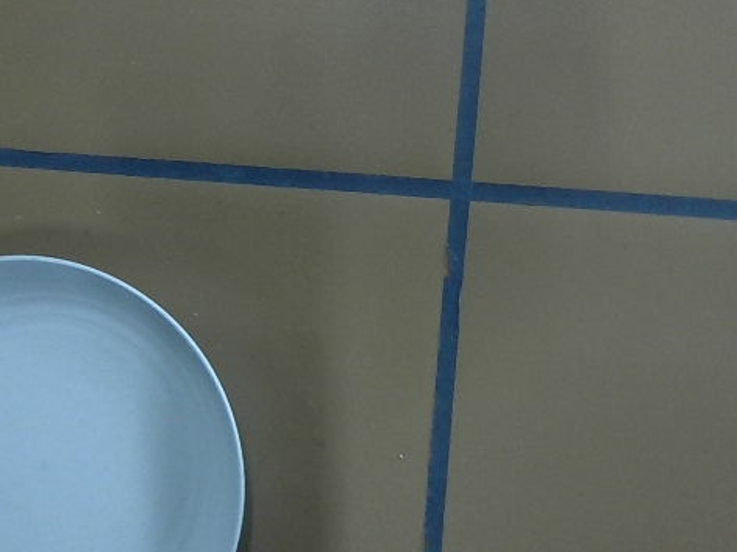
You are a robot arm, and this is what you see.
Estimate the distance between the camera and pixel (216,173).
The camera's distance to pixel (216,173) comes out to 386 millimetres.
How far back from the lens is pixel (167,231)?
Relative to the camera, pixel (167,231) sits at a depth of 389 millimetres.
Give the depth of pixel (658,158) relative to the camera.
The camera sees pixel (658,158) at a depth of 377 millimetres.
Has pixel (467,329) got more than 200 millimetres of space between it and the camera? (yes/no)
Yes
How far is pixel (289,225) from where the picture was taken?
The estimated depth of pixel (289,225) from the camera is 386 millimetres.
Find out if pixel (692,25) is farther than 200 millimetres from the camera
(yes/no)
Yes
